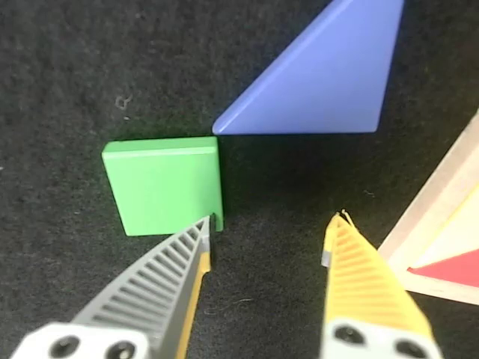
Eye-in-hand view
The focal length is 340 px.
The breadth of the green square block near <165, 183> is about 4 cm.
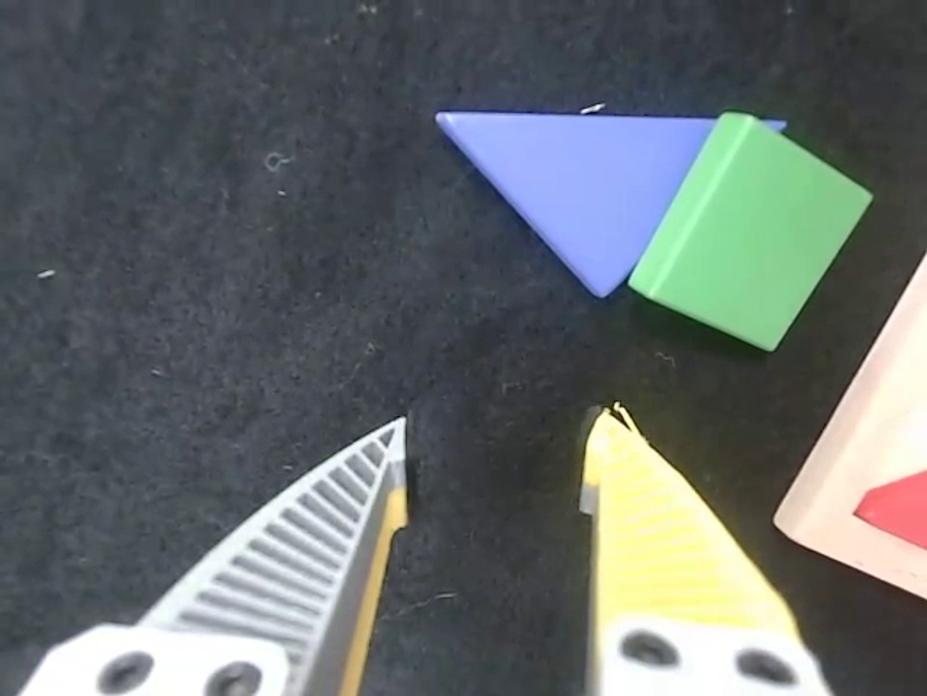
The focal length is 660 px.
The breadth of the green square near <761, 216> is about 3 cm.
